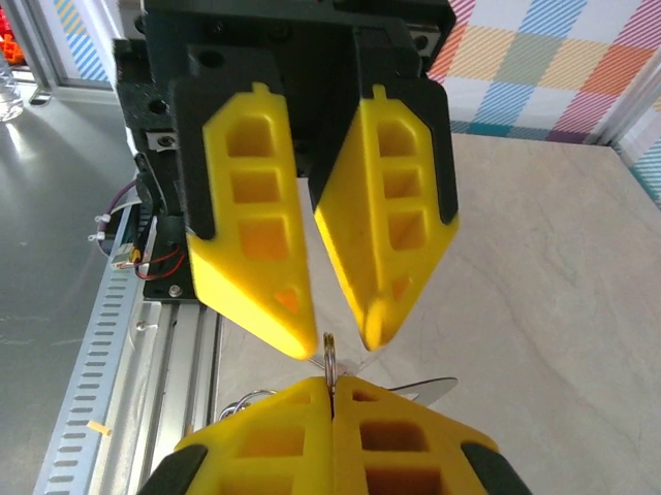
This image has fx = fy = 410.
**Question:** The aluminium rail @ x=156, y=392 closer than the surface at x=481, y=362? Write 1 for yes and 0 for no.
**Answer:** 1

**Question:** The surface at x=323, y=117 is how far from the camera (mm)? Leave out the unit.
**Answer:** 136

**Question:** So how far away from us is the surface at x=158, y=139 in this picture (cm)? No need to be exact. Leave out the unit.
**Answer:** 13

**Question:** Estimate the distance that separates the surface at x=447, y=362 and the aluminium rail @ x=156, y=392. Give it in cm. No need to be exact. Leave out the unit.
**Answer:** 31

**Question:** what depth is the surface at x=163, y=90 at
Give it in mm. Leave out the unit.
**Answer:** 112

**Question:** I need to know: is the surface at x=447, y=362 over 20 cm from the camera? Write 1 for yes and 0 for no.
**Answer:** 1

